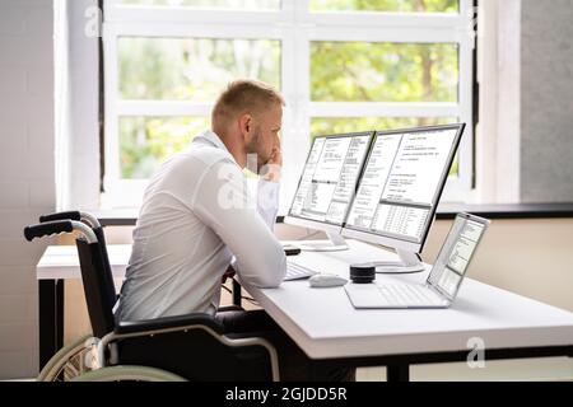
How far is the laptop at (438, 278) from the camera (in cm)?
171.6
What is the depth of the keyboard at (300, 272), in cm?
210.4
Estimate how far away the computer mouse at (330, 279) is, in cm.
192.0
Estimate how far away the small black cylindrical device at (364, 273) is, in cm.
198.1
